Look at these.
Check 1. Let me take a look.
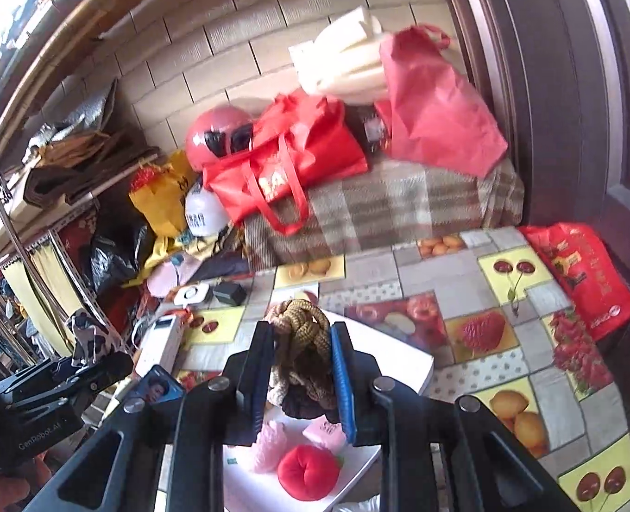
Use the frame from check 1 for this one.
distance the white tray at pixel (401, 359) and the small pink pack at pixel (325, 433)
Roughly 14.1 cm
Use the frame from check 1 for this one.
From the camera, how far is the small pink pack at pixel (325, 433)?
Roughly 29.1 cm
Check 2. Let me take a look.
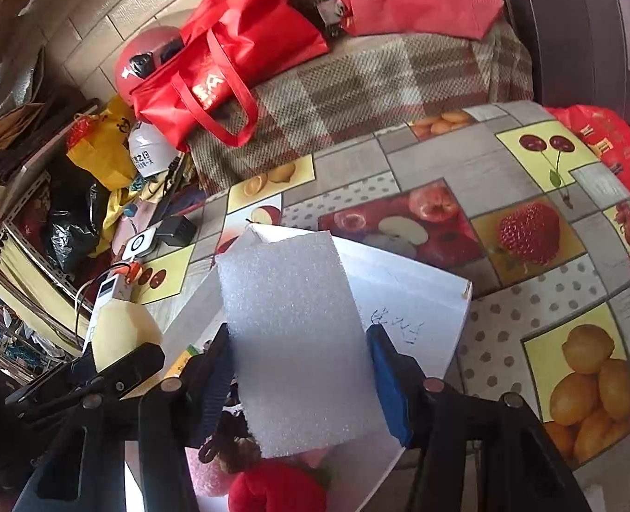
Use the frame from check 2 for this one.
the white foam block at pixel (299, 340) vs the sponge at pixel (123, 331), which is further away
The sponge
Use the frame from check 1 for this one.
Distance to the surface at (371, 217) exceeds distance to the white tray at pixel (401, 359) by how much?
Roughly 32.2 cm
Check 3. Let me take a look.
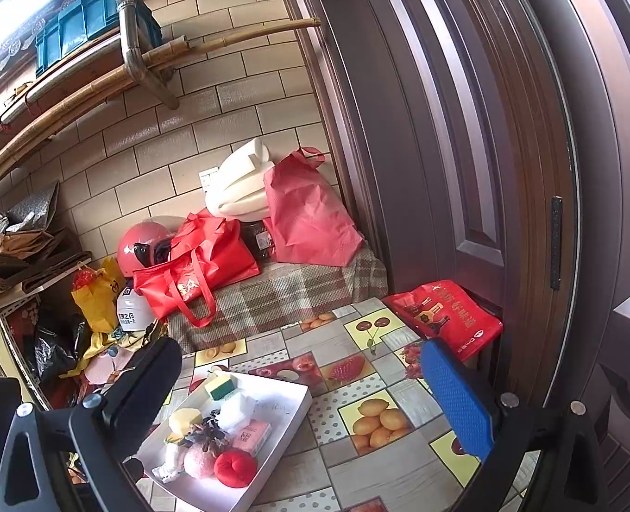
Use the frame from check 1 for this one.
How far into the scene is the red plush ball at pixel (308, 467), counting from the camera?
Roughly 24.4 cm
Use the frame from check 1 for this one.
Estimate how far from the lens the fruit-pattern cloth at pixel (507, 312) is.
Roughly 36.9 cm
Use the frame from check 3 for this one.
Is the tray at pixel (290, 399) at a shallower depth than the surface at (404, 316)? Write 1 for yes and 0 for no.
1
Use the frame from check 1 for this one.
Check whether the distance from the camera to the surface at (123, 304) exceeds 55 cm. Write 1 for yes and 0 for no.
1
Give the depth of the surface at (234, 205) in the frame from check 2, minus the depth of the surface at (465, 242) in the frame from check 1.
-7.8 cm
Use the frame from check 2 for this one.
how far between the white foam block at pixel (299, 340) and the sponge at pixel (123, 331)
Roughly 11.3 cm
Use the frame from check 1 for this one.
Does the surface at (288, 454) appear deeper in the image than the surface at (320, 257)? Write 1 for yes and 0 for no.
0
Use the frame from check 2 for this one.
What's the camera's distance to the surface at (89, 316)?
Roughly 85.7 cm
